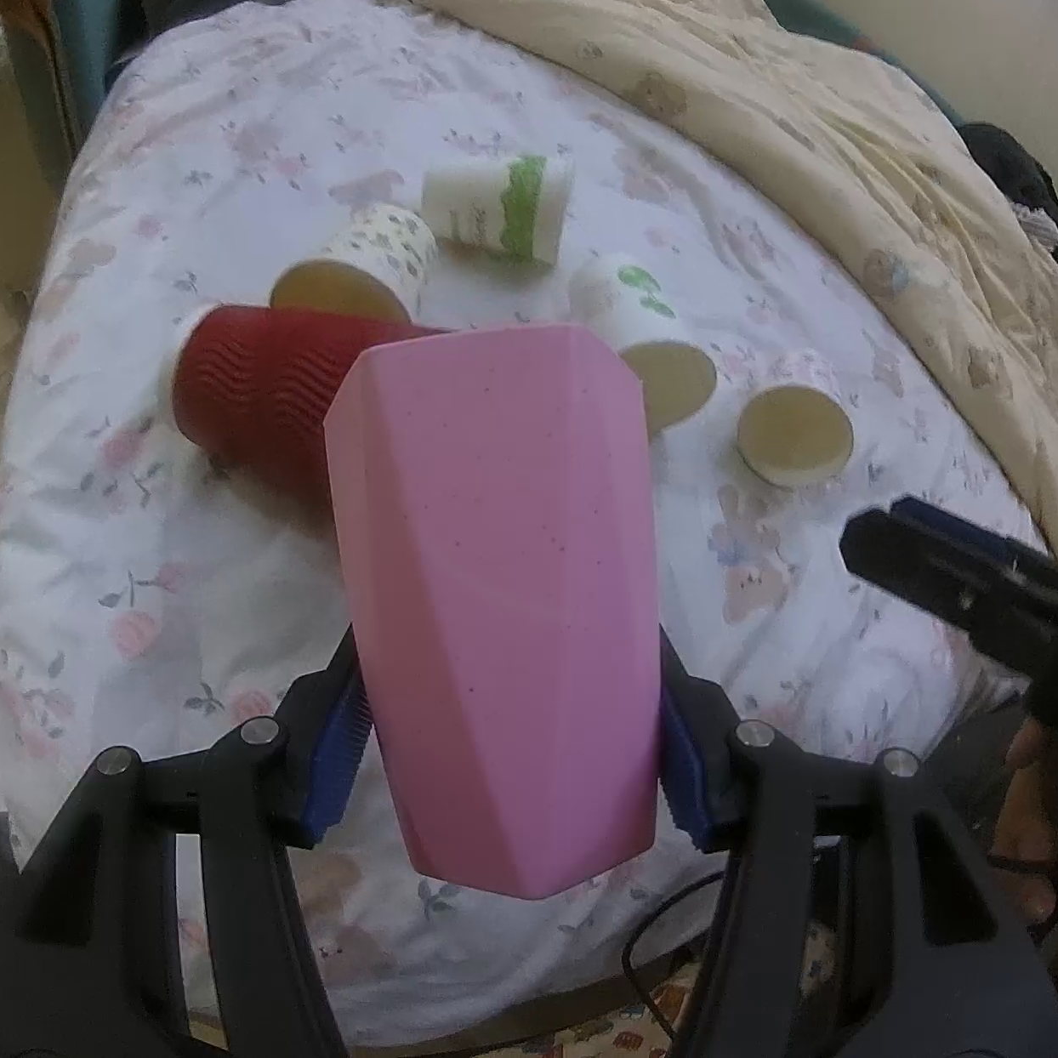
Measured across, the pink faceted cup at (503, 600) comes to 0.053 metres.
